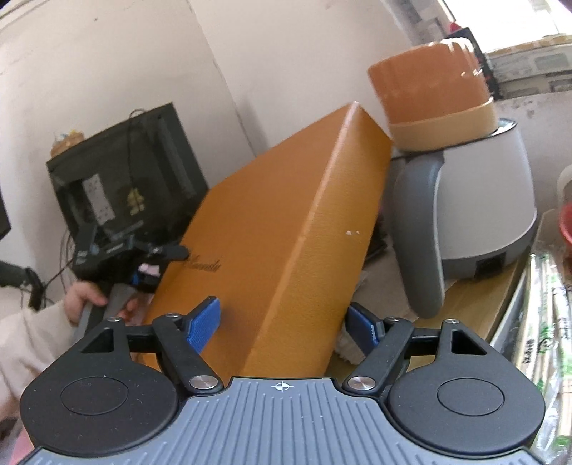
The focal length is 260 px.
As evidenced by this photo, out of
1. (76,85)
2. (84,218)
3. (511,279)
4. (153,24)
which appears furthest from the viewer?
(153,24)

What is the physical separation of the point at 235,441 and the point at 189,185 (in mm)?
620

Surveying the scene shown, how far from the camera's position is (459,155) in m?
0.170

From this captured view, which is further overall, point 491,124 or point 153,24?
point 153,24

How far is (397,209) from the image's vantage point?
18.8 cm

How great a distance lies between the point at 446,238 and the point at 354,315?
5.71 inches

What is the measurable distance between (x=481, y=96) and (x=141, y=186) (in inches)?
25.22

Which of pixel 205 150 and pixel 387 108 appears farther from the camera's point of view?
pixel 205 150

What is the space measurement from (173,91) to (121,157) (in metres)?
0.364

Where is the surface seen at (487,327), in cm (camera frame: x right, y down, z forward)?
(16.4, 7.0, 15.9)

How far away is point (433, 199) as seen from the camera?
16.5cm

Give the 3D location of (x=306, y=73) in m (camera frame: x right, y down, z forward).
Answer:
(0.055, -0.376, 0.529)

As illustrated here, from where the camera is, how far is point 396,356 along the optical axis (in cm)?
6.7

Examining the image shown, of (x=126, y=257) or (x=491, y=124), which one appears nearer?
(x=491, y=124)

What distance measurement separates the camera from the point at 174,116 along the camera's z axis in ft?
1.878

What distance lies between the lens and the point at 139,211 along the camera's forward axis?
1.842ft

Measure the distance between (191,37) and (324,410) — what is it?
1.113 meters

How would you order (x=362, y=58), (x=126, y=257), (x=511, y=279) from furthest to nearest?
(x=362, y=58) > (x=126, y=257) > (x=511, y=279)

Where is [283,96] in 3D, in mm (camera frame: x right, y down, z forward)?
(3, -370, 627)

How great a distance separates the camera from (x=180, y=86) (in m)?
0.752

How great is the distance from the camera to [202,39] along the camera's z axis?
0.773 m

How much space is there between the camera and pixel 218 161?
0.821 metres

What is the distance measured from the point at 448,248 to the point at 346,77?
1.362 ft
